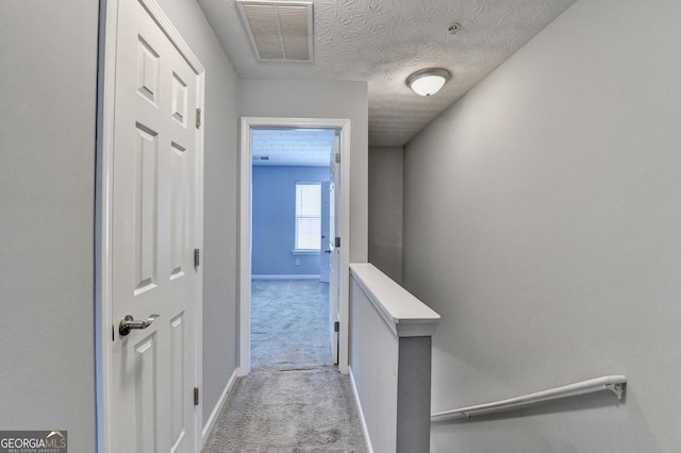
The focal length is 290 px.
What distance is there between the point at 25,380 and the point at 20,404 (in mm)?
51

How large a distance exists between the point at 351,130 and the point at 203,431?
7.51 feet

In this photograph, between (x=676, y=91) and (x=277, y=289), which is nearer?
(x=676, y=91)

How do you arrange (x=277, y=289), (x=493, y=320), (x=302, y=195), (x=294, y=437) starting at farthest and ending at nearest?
(x=302, y=195) → (x=277, y=289) → (x=493, y=320) → (x=294, y=437)

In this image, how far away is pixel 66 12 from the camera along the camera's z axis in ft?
2.46

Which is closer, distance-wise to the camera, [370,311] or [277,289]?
[370,311]

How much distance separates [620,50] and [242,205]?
239 centimetres

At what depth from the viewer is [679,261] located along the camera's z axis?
43.6 inches

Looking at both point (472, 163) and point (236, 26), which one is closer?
point (236, 26)

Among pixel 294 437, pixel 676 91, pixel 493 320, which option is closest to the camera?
pixel 676 91

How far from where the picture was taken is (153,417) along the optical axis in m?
1.17

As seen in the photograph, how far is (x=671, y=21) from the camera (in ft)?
3.70

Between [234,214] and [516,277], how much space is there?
83.8 inches

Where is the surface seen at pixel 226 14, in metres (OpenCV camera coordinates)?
(-0.65, -1.20, 1.66)

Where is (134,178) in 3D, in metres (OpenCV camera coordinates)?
(-0.72, -0.17, 1.03)

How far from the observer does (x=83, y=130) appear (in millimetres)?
820

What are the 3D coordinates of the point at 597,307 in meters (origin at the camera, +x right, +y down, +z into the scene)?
(1.27, 0.40, 1.45)

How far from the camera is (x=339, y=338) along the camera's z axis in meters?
2.48

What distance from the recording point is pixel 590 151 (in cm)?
149

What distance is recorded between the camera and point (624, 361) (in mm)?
1319

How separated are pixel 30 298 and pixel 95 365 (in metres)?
0.33

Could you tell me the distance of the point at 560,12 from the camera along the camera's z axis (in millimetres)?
1619

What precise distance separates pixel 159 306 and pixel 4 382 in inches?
24.0
